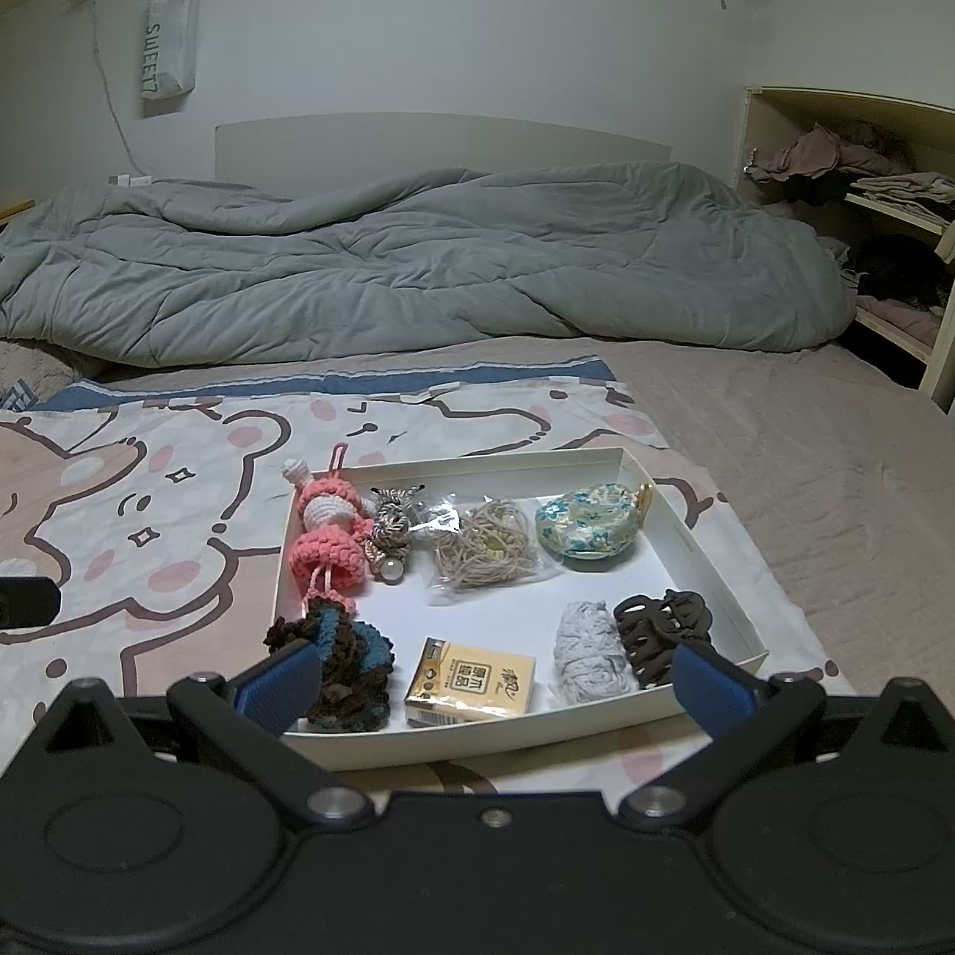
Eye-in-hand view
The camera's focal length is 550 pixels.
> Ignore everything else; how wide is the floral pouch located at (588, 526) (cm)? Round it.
Approx. 9 centimetres
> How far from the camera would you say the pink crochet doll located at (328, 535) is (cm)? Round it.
Approx. 40 centimetres
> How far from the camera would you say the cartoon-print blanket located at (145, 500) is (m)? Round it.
Approx. 0.48 metres
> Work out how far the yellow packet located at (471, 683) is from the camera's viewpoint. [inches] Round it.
Approx. 13 inches
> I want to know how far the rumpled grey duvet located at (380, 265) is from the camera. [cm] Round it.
Approx. 89 centimetres
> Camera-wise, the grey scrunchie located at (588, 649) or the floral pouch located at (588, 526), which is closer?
The grey scrunchie
